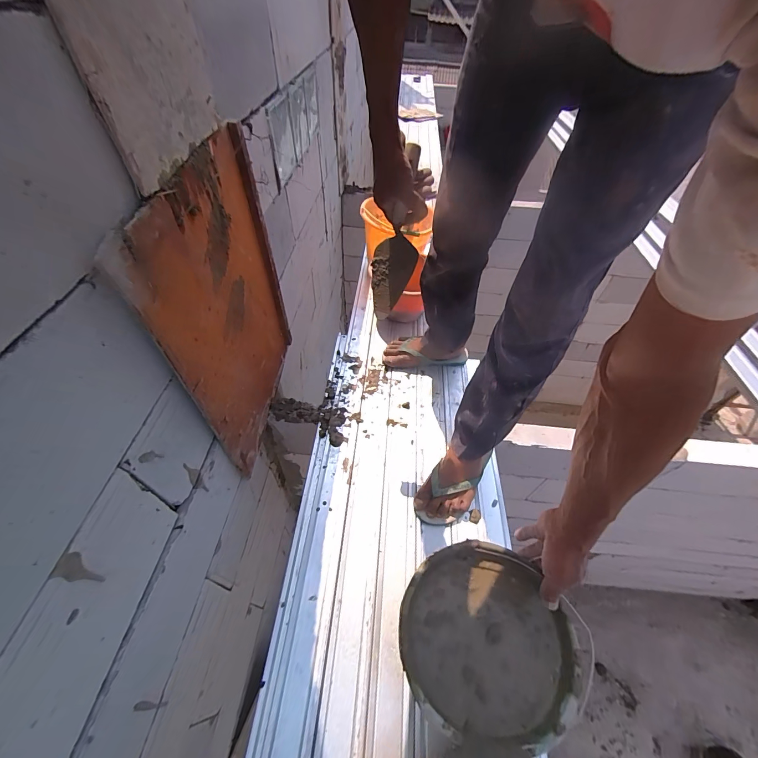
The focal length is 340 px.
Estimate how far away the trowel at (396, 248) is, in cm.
60.9
